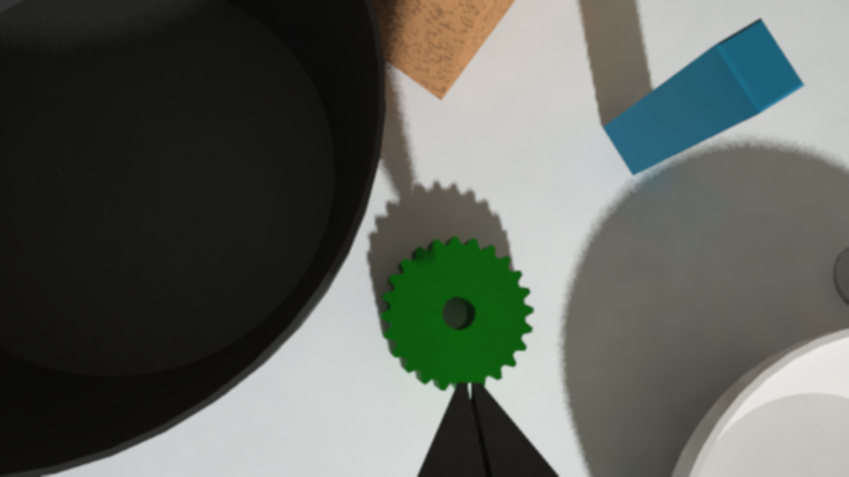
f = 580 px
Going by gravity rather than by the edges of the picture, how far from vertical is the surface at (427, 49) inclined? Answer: 0 deg
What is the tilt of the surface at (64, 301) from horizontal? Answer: 0 deg
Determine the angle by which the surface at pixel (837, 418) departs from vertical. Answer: 90 deg
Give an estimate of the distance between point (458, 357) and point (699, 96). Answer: 3.7 inches
